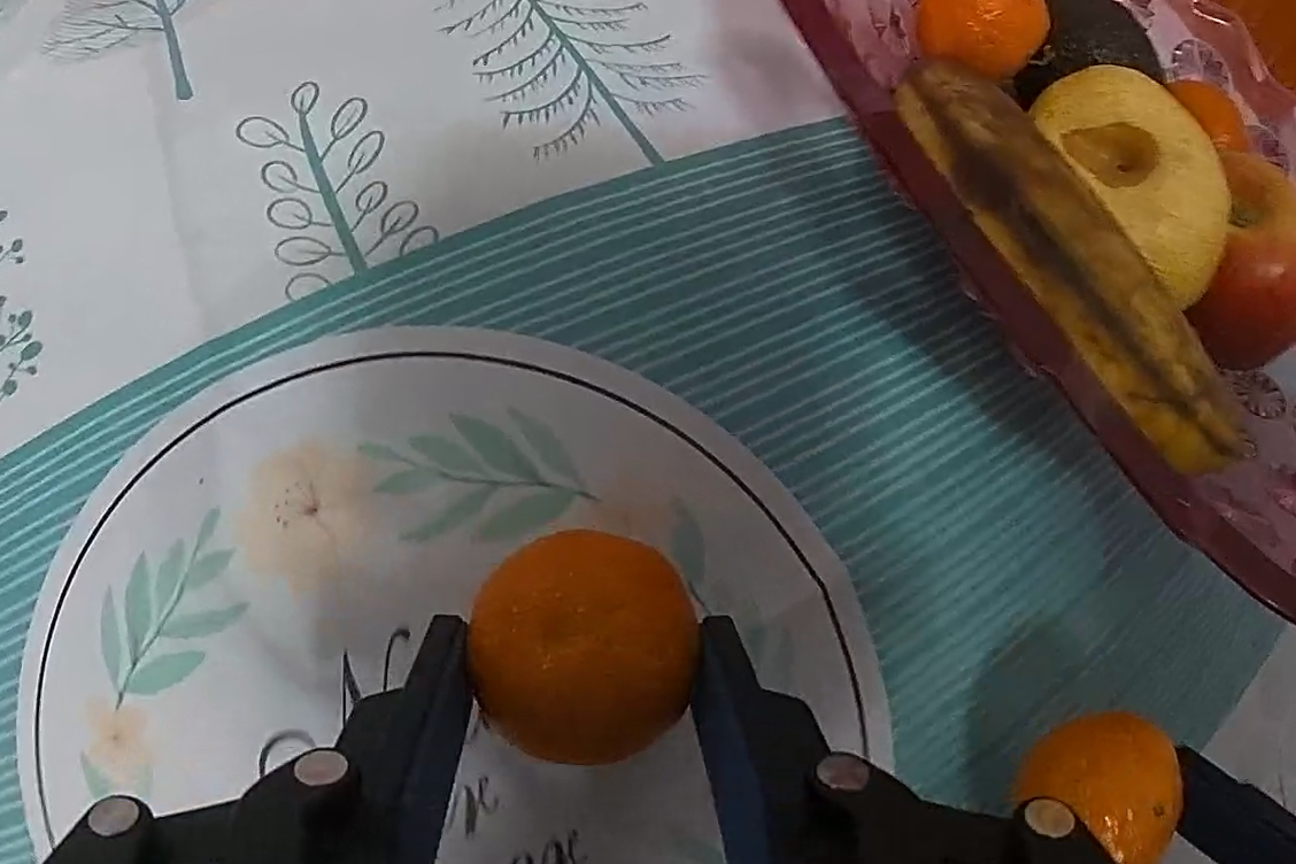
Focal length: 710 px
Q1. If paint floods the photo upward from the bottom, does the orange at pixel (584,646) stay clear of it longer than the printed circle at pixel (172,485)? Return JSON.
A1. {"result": "no"}

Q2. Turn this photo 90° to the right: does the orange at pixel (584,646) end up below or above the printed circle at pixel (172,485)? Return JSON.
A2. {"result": "below"}

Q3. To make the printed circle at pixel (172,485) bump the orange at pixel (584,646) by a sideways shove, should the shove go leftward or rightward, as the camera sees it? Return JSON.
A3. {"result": "rightward"}

